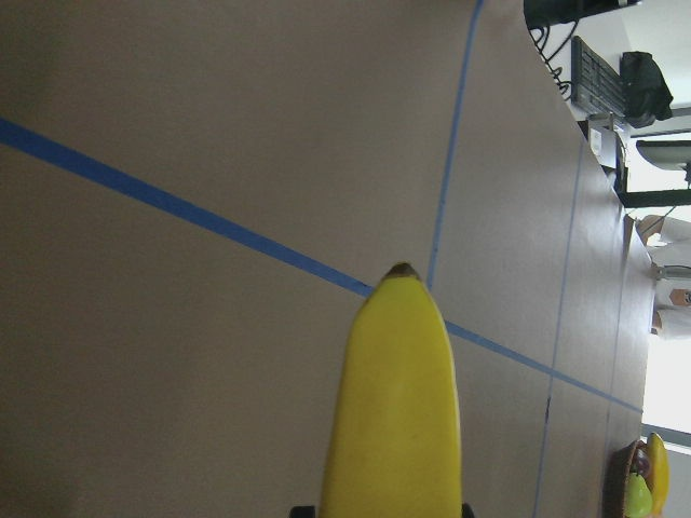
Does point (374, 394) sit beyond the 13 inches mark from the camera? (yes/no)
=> no
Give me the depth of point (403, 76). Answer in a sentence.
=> Seen from the camera, point (403, 76) lies at a depth of 16.9 inches.
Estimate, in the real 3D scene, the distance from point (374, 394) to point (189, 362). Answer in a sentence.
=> The distance separating point (374, 394) and point (189, 362) is roughly 6.7 inches.
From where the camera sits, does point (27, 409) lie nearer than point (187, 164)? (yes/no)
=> yes
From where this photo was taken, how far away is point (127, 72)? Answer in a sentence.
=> Measured from the camera, point (127, 72) is 9.7 inches away.
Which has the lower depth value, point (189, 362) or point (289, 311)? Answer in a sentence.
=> Measured from the camera, the closer of point (189, 362) and point (289, 311) is point (189, 362).
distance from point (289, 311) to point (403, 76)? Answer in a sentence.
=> The straight-line distance between point (289, 311) and point (403, 76) is 9.0 inches.
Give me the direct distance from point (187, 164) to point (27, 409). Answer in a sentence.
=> A straight line from point (187, 164) to point (27, 409) would be 5.5 inches long.
